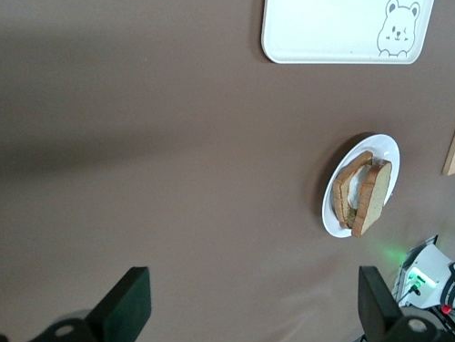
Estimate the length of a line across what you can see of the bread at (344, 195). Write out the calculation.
Real span ≈ 12.3 cm
Edge pixels: (338, 218), (356, 157)
Span in pixels = sqrt((356 - 338)^2 + (218 - 157)^2) = 64 px
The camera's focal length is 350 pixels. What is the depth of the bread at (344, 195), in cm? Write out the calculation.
Depth = focal length * real span / span in pixels = 350 * 12.3 / 64 = 67.3 cm
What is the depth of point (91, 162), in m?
0.386
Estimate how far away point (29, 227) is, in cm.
37.0
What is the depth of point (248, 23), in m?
0.446
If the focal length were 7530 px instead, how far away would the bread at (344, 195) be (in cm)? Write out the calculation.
Depth = focal length * real span / span in pixels = 7530 * 12.3 / 64 = 1447.2 cm
